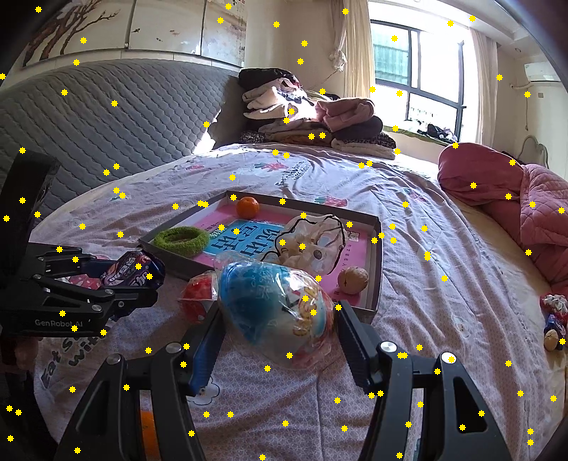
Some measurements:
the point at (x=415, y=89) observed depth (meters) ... 2.2
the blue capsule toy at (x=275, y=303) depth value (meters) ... 0.1
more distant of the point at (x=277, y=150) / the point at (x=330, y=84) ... point at (x=330, y=84)
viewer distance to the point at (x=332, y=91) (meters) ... 2.1
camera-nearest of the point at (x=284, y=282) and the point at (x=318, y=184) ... point at (x=284, y=282)
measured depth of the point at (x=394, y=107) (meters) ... 2.5
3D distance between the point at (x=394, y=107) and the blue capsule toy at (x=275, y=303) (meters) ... 3.6
